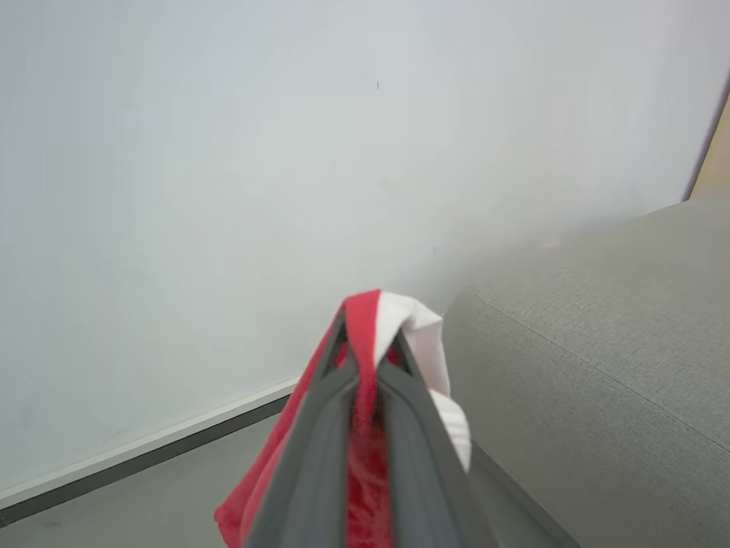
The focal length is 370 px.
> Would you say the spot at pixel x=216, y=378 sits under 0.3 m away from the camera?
no
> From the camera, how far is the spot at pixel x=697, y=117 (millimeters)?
Around 1038 mm.
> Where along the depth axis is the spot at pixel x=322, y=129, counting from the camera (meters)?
Approximately 0.569 m.
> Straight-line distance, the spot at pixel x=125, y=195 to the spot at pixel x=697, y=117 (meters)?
Close to 1.414 m.
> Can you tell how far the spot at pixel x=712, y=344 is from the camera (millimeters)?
It's 412 mm away.
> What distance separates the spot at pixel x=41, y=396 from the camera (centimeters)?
The camera is 52.3 cm from the spot at pixel x=41, y=396.
